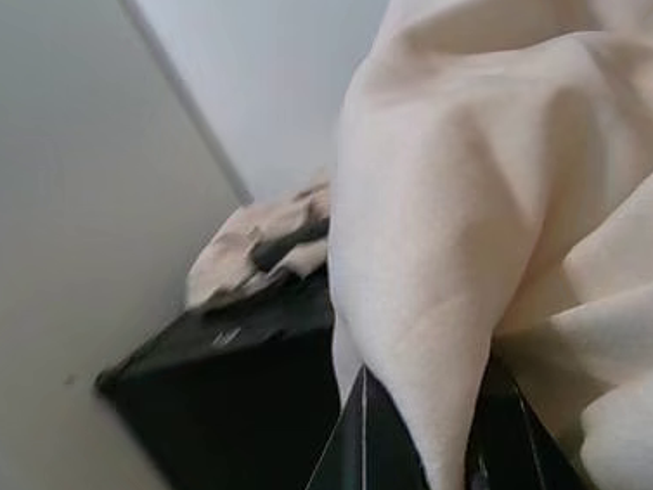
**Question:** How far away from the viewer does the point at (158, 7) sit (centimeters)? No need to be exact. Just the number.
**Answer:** 107

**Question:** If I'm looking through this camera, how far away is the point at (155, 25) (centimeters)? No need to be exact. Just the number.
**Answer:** 108

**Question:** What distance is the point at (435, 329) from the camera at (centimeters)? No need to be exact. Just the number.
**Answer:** 8

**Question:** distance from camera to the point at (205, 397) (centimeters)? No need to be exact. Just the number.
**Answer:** 80

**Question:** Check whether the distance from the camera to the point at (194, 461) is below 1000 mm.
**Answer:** Yes.

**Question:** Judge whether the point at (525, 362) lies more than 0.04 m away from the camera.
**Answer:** Yes.

